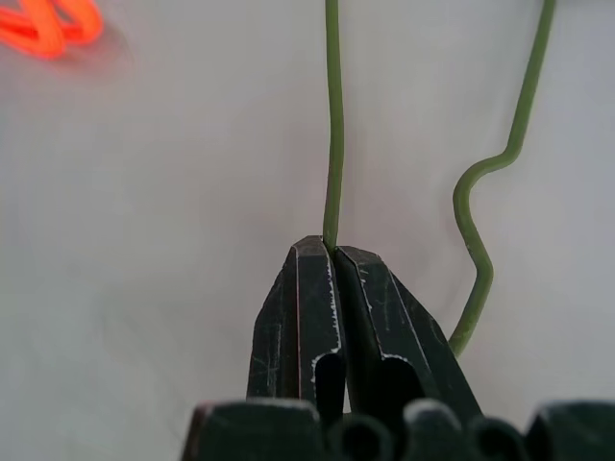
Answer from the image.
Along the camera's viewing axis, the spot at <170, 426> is 0.12 m out.
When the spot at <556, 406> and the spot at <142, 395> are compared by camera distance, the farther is the spot at <142, 395>.
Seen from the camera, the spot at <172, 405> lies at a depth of 0.12 m.
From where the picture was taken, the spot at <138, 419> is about 0.12 m away.
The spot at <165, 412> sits 0.12 m from the camera.
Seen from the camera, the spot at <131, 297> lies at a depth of 0.12 m.
